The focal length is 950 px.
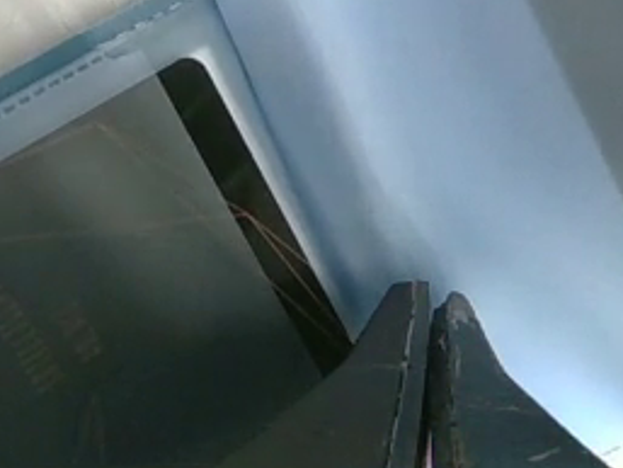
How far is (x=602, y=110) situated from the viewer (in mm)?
133

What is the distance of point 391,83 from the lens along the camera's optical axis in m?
0.139

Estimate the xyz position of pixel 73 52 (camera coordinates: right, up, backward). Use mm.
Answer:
(-32, 25, -133)

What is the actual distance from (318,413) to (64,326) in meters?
0.052

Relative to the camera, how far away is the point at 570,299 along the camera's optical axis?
152mm

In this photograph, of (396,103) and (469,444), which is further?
(396,103)

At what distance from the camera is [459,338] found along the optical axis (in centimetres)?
11.7

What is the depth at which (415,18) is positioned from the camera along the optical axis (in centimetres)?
13.5

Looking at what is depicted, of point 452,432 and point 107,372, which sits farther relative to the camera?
point 107,372

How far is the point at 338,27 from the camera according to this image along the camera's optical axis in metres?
0.136

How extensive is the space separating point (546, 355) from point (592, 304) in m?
0.012

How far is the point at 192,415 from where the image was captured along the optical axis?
140 mm

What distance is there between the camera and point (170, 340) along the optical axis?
138 millimetres

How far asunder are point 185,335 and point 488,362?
0.158 ft

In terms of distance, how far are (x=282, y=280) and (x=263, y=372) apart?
0.014 meters

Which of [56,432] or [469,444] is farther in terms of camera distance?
[56,432]

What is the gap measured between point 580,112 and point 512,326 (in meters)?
0.038

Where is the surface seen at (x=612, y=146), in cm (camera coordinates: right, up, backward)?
(4.5, 1.3, -13.6)

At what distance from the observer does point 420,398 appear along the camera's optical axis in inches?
4.02

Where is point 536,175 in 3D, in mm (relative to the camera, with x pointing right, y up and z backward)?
(35, 9, -142)

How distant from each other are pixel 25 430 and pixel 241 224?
0.132ft
